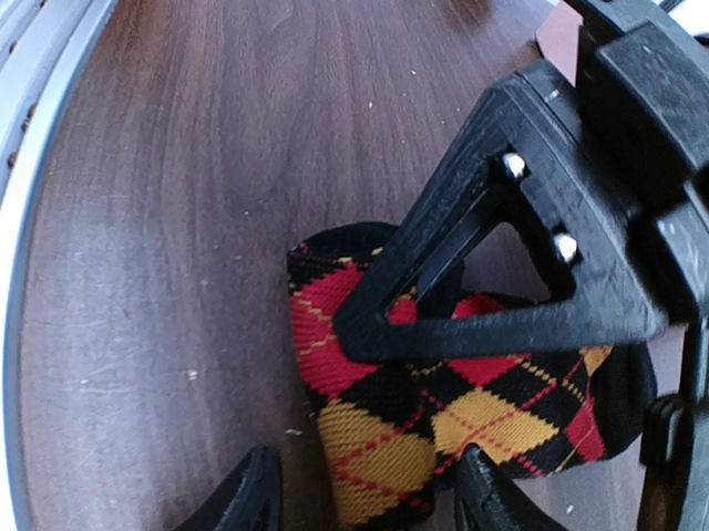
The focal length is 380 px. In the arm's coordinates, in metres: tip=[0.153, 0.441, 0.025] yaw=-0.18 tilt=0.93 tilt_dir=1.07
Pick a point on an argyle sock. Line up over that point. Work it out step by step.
Argyle sock: at (547, 414)
Spot straight below the gripper: (366, 464)
Offset right in the picture ≈ 0.073 m
Offset up in the picture ≈ 0.010 m
Picture right, in the arm's axes = (cos(yaw), sin(yaw)) = (cos(-0.18), sin(-0.18)) = (0.984, -0.179)
Picture up, in the arm's axes = (-sin(yaw), cos(yaw)) = (0.179, 0.984)
Move = offset right × picture right + offset up × picture up = 0.073 × (0.984, -0.179) + 0.010 × (0.179, 0.984) = (0.074, -0.003) m
New position = tip + move = (0.153, 0.441) + (0.074, -0.003) = (0.227, 0.438) m
Distance to move = √(0.074² + (-0.003)²) = 0.074 m
Lined up to begin with (within 0.02 m)? 0.074 ≥ 0.02, so no
